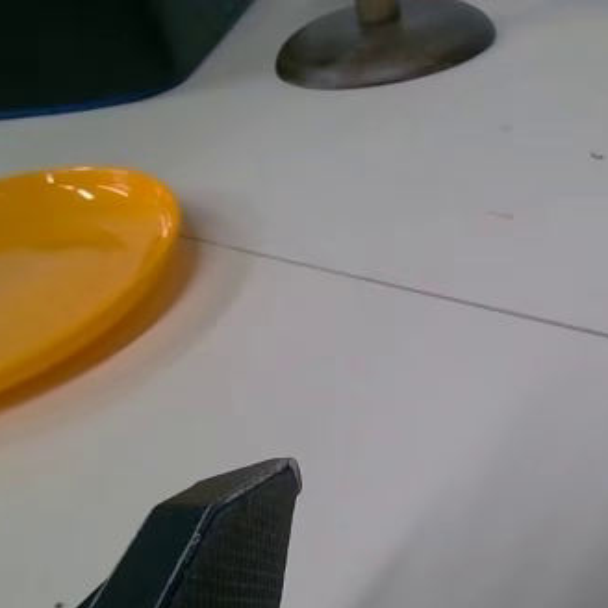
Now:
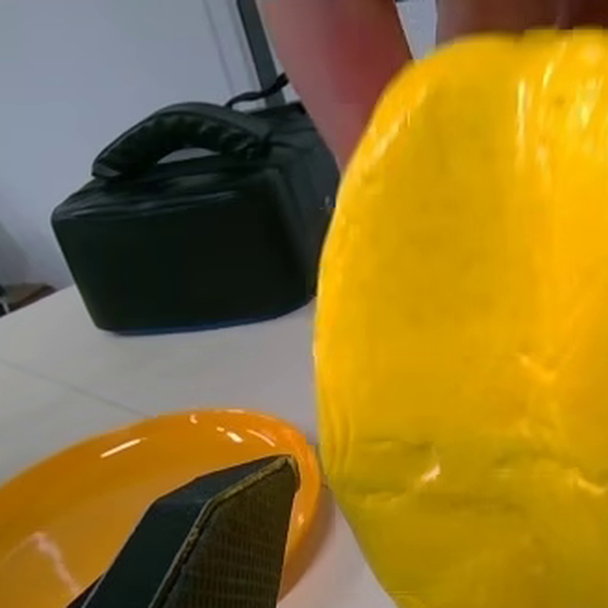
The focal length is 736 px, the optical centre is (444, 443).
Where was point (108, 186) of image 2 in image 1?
out of view
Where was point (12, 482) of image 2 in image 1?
out of view
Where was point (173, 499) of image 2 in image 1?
on the gripper
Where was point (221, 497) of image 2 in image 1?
on the gripper
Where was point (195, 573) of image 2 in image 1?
on the gripper
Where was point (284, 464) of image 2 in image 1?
on the gripper
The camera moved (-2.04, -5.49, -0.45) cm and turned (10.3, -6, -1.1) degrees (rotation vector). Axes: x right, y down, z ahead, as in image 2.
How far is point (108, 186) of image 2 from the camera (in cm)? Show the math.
Same point in image 1: out of view, so can't triangulate
Estimated depth ≈ 59.9 cm
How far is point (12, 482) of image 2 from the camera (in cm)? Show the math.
Same point in image 1: out of view, so can't triangulate
Estimated depth ≈ 39.0 cm
